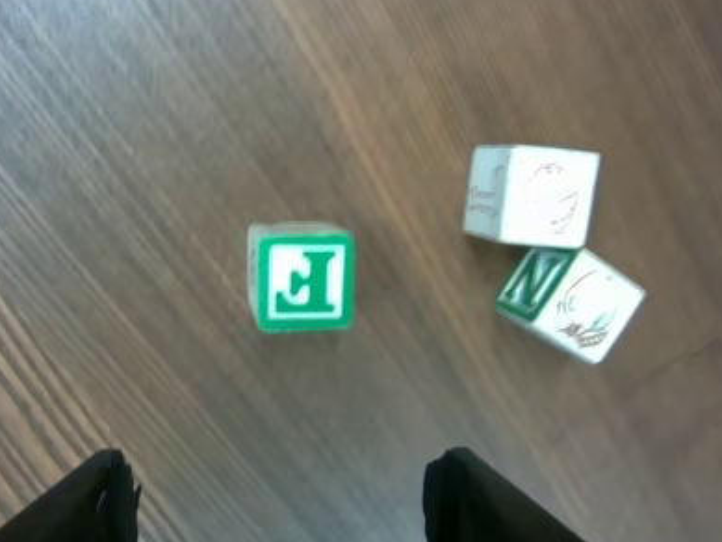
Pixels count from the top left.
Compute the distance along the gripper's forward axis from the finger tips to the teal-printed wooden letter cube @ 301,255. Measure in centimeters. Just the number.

8.9

